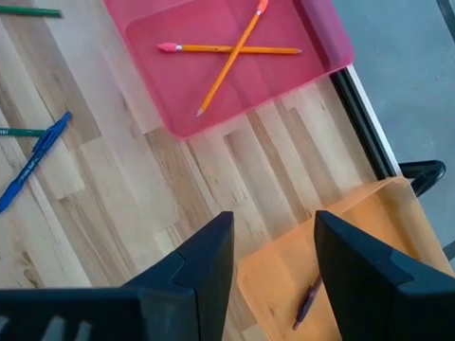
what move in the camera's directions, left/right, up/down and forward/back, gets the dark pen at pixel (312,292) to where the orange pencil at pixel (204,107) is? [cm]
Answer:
14.5 cm left; 24.8 cm up; 2.6 cm back
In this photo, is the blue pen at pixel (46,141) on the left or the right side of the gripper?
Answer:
left
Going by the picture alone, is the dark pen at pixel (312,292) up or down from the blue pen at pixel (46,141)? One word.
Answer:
down
